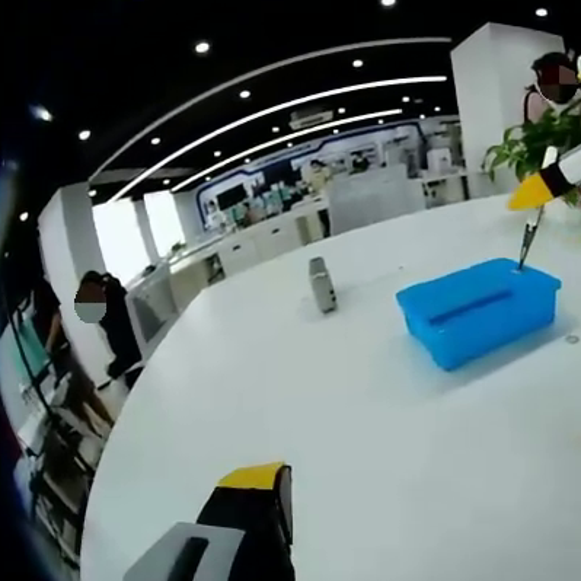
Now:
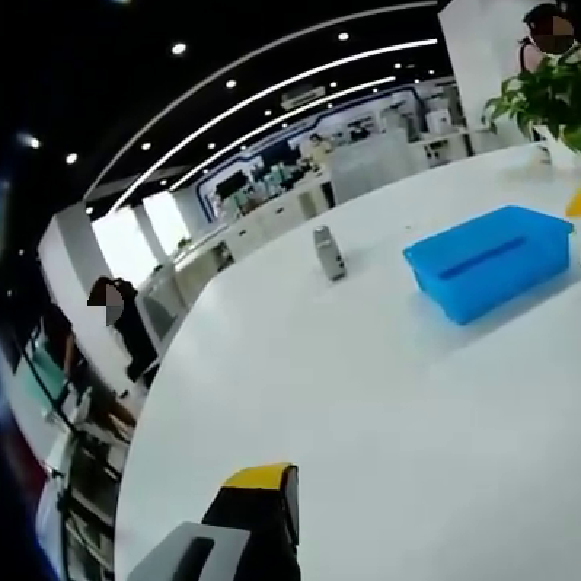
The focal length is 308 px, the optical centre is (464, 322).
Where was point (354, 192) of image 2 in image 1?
[351, 224]
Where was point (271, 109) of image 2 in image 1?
[279, 127]
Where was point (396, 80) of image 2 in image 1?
[403, 114]
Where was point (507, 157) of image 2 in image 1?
[502, 206]
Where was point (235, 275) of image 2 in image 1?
[225, 291]
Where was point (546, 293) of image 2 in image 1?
[530, 346]
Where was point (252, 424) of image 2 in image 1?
[235, 444]
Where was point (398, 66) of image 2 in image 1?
[406, 99]
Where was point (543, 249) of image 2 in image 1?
[530, 303]
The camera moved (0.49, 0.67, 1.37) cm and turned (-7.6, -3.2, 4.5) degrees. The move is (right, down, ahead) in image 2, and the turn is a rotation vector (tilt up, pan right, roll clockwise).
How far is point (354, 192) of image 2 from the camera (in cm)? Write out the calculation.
In image 1: (351, 224)
Lens distortion: too large to triangulate
Depth by eye ≈ 144.5 cm
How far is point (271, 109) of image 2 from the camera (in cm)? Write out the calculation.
In image 1: (279, 127)
Lens distortion: too large to triangulate
Depth by eye ≈ 352.1 cm
